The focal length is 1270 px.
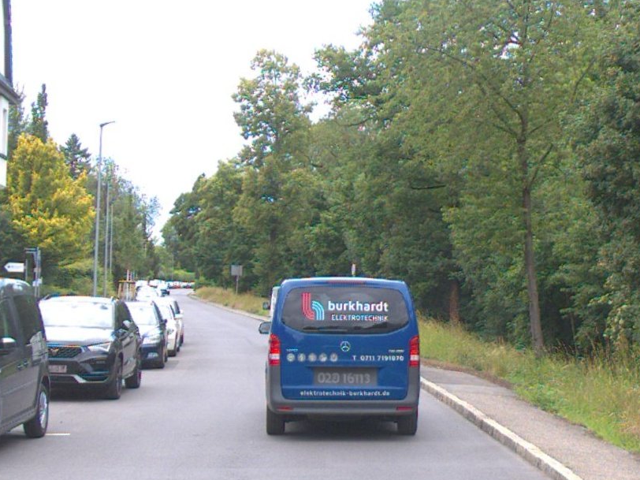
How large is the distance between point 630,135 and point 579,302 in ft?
64.9

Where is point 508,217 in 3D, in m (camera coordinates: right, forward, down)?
(5.48, 36.76, -0.63)

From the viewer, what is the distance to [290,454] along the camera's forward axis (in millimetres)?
11973

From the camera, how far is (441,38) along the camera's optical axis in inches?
1447

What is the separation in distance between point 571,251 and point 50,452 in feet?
104

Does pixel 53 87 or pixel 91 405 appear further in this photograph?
pixel 53 87

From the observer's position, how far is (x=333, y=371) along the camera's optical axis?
14.4 meters

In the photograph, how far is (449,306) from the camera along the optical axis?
6783cm

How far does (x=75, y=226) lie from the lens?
73079 millimetres

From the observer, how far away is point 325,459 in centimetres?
1150

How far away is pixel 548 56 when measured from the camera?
1355 inches

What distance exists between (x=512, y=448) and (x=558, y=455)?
1.49 meters

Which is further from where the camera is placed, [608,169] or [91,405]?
[608,169]

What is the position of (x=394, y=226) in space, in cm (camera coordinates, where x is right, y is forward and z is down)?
(451, 7660, -76)

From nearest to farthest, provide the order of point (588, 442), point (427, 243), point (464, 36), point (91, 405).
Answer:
point (588, 442) < point (91, 405) < point (464, 36) < point (427, 243)

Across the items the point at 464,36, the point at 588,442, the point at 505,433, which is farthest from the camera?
the point at 464,36

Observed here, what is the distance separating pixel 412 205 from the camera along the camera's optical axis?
67.3 m

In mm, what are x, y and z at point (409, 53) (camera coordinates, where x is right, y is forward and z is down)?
(2480, 35165, -4875)

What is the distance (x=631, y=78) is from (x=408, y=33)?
16394 mm

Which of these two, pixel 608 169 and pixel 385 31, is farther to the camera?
pixel 385 31

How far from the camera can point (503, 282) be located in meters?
48.1

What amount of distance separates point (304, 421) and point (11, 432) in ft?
12.5

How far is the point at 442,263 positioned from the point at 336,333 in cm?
5239
